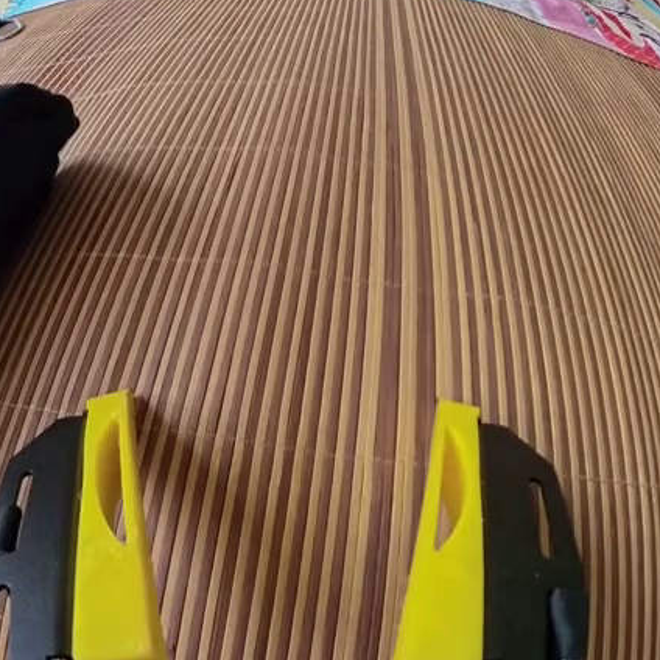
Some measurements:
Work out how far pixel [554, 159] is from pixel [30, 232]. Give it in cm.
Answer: about 34.6 cm
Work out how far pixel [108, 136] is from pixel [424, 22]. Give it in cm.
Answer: about 34.0 cm
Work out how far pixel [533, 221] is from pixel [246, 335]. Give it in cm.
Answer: about 17.9 cm
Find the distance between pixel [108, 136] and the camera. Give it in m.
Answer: about 0.269 m
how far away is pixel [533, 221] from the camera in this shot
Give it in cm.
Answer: about 24.6 cm
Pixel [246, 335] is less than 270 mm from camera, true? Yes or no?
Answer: yes
